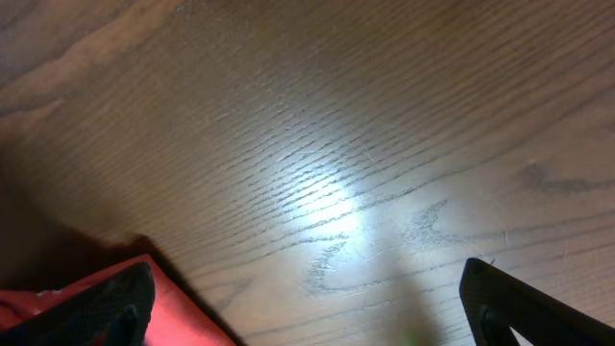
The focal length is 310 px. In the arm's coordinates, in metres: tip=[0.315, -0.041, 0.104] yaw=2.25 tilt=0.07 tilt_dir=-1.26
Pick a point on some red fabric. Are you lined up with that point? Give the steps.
Red fabric: pixel (180, 326)
Going straight down, the gripper lands at: (317, 154)
Offset right in the image ≈ -0.112 m
Offset up in the image ≈ -0.155 m
Image right, in the arm's axes = (cos(yaw), sin(yaw)) = (cos(2.25), sin(2.25)) = (-0.628, 0.778)
Image up, in the arm's axes = (-sin(yaw), cos(yaw)) = (-0.778, -0.628)
Move = offset right × image right + offset up × image up = -0.112 × (-0.628, 0.778) + (-0.155) × (-0.778, -0.628) = (0.191, 0.010) m
New position = tip + move = (0.315, -0.041) + (0.191, 0.010) = (0.506, -0.031) m
Length of the move = √(0.191² + 0.010²) = 0.191 m
Lined up (within 0.02 m)? 0.191 ≥ 0.02, so no
